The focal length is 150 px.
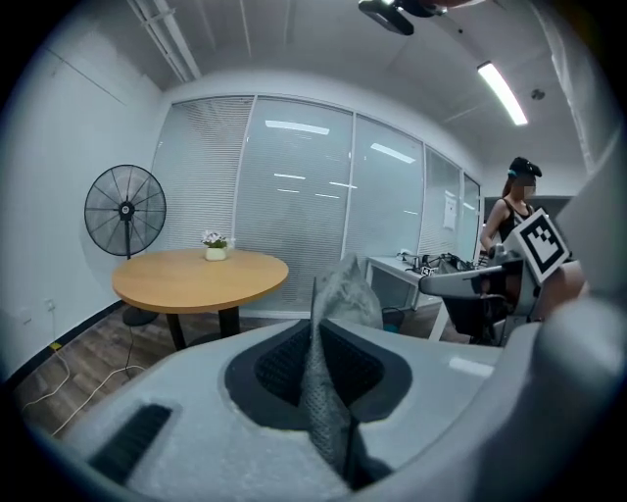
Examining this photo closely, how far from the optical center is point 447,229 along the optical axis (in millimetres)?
1855

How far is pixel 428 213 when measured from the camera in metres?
1.719

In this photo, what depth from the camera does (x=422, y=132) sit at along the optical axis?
1550 millimetres

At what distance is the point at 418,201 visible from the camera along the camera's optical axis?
1.657 metres

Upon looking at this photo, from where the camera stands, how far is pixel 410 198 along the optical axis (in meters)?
1.626

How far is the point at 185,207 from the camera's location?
1164 millimetres

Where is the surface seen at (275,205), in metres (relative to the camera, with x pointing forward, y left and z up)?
(1.340, 0.353, 0.388)

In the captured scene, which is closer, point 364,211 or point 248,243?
point 248,243

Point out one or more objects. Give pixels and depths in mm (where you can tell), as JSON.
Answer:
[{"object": "fan", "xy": [124, 208]}, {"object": "grey fabric", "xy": [351, 290]}, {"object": "round wooden table", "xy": [197, 276], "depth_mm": 549}]

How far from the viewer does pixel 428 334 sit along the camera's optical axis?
4.190 feet

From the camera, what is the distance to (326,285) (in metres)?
0.137

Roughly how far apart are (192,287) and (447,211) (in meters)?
2.973

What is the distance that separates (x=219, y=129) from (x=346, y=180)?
142.2 cm

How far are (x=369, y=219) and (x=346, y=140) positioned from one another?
90.0 cm

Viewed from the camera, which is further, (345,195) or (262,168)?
(345,195)

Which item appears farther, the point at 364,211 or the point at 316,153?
the point at 364,211

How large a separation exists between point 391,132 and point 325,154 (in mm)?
999

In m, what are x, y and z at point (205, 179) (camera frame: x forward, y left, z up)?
(1.170, 1.045, 0.646)
